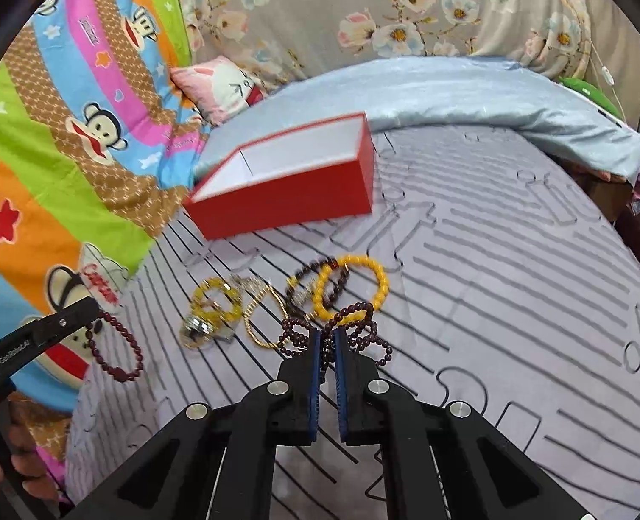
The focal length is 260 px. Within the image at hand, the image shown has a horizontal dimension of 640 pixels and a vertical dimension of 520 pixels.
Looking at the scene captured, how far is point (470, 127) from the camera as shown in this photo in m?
0.36

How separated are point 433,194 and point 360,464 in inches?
10.22

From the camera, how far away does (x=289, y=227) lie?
0.976 ft

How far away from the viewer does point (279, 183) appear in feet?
0.84

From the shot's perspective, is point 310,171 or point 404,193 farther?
point 404,193

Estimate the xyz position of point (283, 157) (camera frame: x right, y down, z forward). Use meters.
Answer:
(-0.062, -0.175, 0.425)

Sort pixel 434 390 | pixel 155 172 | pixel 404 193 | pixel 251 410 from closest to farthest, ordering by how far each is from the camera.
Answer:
pixel 251 410
pixel 434 390
pixel 404 193
pixel 155 172

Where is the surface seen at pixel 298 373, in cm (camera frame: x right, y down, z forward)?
(-0.7, 3.7, 8.0)

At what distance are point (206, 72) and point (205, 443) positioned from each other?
1.18 m

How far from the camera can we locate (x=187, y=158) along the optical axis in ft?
1.85

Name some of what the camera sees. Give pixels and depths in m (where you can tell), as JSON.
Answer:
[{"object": "pink pillow", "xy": [221, 88], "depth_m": 0.840}, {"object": "yellow bead bracelet", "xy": [352, 288]}, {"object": "striped grey sheet", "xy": [496, 283], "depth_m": 0.168}, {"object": "dark purple bead string", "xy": [348, 330]}, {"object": "gold chain", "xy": [263, 317]}, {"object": "light blue quilt", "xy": [475, 97], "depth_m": 0.413}]

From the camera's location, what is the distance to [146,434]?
0.532 ft

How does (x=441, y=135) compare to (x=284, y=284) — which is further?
(x=441, y=135)

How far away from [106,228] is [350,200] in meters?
0.43

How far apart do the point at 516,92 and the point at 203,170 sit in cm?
80.9

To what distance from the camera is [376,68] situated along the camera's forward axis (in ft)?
2.83

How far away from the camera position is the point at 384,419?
5.8cm

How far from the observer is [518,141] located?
307 millimetres
